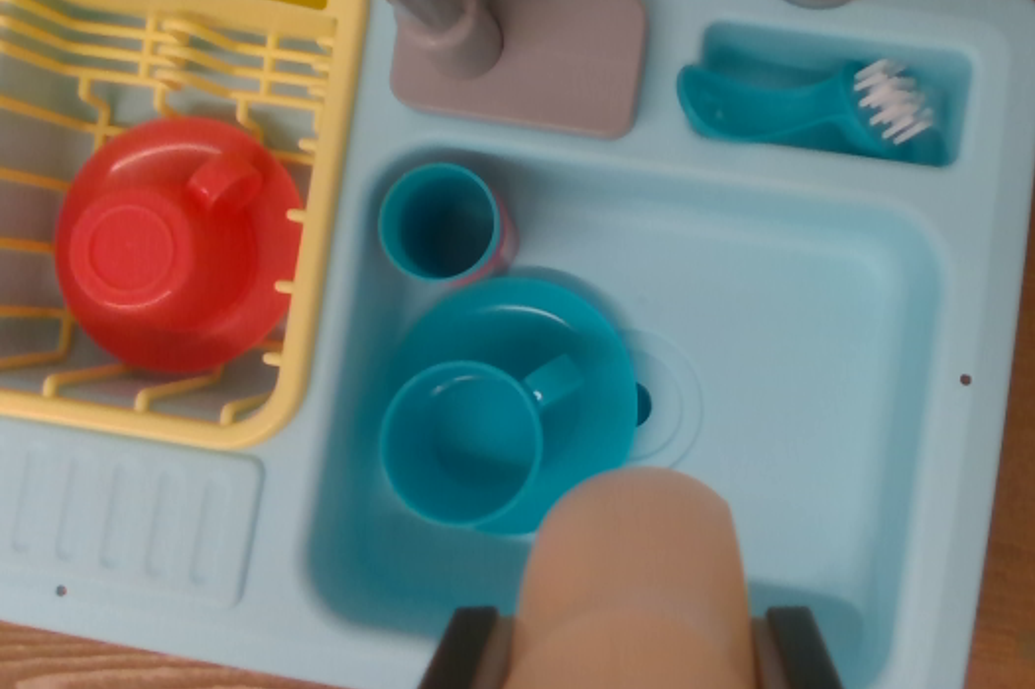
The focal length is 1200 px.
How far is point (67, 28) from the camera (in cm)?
46.2
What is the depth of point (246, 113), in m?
0.466
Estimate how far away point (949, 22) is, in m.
0.411
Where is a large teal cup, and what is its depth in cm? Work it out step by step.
Position in the image: (461, 439)
Endpoints: (381, 448), (543, 439)
Size in the image = sqrt((543 - 381)^2 + (448 - 439)^2) = 162 px
Physical size ≈ 6.0 cm
Depth = focal length * physical size / size in the image = 1200 * 6.0 / 162 = 44.4 cm
